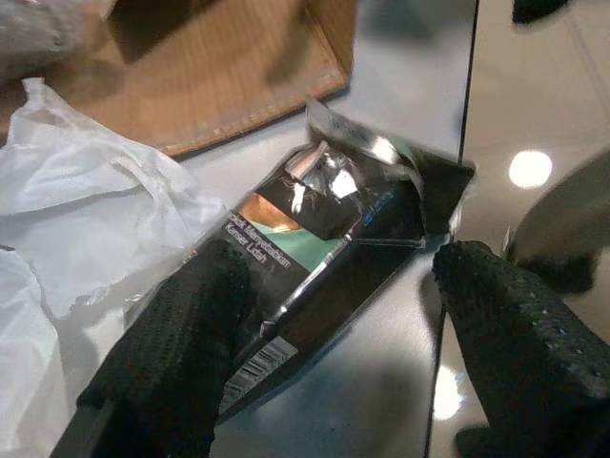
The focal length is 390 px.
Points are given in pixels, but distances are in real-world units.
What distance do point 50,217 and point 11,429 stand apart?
5.9cm

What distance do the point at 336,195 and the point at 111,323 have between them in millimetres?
71

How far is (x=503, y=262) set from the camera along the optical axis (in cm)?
7.8

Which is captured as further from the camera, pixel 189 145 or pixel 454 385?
pixel 189 145

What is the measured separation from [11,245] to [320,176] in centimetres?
9.7

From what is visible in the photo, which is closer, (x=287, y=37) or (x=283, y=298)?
(x=283, y=298)

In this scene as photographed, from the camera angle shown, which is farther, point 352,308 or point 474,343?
point 352,308

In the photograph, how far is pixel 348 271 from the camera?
0.341 ft

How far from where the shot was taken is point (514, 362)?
6.6 centimetres

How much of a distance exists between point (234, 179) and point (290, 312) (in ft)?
0.181

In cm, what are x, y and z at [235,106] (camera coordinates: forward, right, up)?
(14.4, -2.8, 4.5)

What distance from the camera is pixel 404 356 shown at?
9.8 centimetres

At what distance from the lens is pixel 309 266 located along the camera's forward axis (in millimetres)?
98

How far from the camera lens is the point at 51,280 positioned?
109 millimetres

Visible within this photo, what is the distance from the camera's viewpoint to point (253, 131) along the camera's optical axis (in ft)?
0.453

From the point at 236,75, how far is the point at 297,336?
102mm

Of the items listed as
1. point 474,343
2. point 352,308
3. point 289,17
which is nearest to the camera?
point 474,343

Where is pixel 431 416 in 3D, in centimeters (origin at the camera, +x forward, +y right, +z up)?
(9.3, 2.9, -4.6)

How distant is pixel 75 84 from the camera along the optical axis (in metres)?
0.169

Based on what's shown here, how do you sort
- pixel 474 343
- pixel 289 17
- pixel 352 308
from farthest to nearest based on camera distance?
pixel 289 17 > pixel 352 308 > pixel 474 343

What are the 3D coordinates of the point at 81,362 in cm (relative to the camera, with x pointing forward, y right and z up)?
(10.0, -6.0, -3.5)

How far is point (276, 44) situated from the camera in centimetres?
15.0

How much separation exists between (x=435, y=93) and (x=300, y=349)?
92mm
